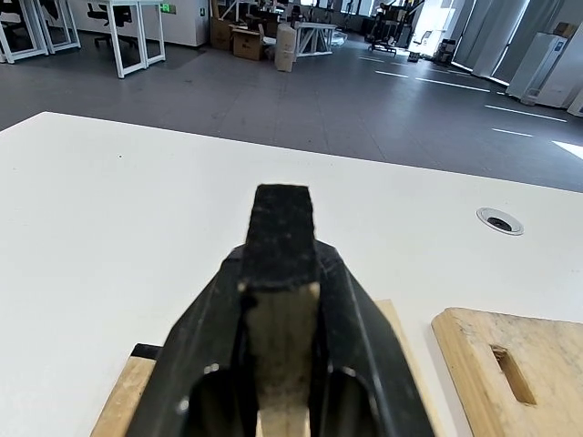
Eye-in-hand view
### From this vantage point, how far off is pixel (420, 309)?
Roughly 0.242 meters

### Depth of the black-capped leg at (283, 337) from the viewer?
Roughly 0.062 meters

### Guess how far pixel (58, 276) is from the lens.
Roughly 0.218 meters

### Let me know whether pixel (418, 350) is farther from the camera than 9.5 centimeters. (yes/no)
Yes

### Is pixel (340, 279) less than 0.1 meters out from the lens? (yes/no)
Yes

